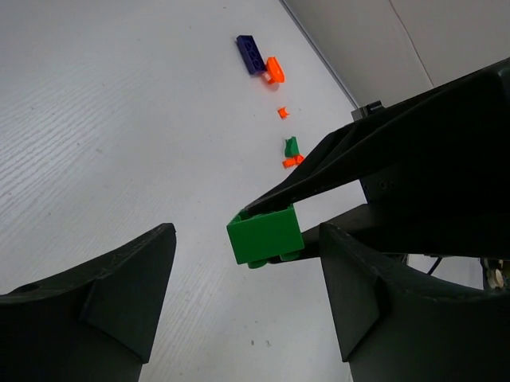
If the camera fired its flash, would the blue brick @ (253, 61) catch more of that light than the dark green lego @ (260, 238)? no
Would a line sliding down from the top of the photo reach the dark green lego @ (260, 238) before the blue brick @ (253, 61)? no
Is it false that the dark green lego @ (260, 238) is closer to the camera than the blue brick @ (253, 61)? no
